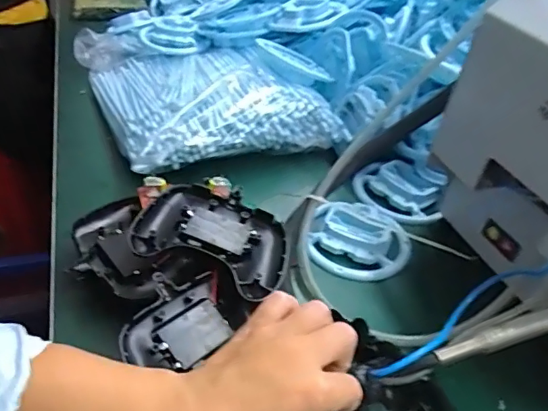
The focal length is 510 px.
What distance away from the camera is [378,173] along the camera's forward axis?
0.588 m

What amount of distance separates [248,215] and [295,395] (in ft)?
0.647

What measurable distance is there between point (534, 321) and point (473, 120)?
0.517ft

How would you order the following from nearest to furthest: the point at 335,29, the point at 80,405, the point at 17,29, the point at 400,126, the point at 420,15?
the point at 80,405 → the point at 400,126 → the point at 335,29 → the point at 420,15 → the point at 17,29

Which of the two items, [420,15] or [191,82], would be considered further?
[420,15]

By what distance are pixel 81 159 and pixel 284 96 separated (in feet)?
0.804

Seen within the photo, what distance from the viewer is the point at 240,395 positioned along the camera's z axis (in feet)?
0.889

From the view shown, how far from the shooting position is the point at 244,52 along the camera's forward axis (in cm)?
73.8

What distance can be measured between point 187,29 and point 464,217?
47.5 cm

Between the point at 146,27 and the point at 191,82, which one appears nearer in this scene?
the point at 191,82

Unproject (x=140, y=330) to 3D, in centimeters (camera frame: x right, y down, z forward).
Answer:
(-9.8, 9.1, 35.7)

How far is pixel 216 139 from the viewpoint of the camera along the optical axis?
1.752 ft

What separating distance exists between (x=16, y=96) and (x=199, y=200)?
612 mm

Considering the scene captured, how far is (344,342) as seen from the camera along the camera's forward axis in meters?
0.310

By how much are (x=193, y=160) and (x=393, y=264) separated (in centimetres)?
22.8

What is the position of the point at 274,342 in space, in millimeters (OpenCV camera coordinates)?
(0, 80, 292)

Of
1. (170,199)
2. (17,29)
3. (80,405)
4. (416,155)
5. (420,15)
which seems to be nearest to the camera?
(80,405)

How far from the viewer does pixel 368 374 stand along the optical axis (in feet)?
1.145

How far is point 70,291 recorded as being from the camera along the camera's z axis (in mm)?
407

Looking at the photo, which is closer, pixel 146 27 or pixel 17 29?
pixel 146 27

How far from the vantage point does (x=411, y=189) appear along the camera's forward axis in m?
0.548

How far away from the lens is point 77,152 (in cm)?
58.4

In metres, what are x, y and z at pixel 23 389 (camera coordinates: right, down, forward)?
(-0.131, 0.097, 0.248)
